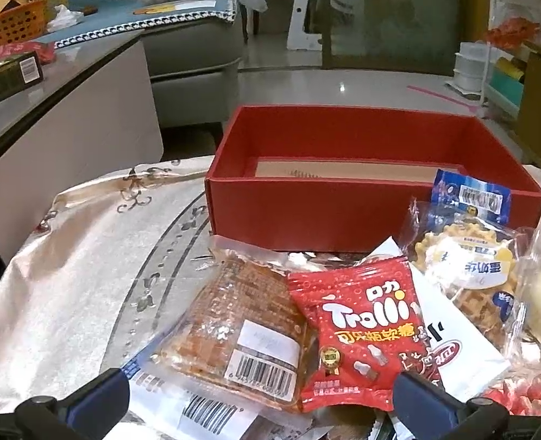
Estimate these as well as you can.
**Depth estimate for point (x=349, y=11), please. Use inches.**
67.0 in

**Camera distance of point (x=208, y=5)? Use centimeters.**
82.4 cm

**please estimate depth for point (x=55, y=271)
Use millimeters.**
314 mm

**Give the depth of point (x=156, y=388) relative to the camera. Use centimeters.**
18.7 cm

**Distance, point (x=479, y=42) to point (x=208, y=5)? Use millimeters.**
1187 mm

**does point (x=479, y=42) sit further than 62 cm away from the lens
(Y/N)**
Y

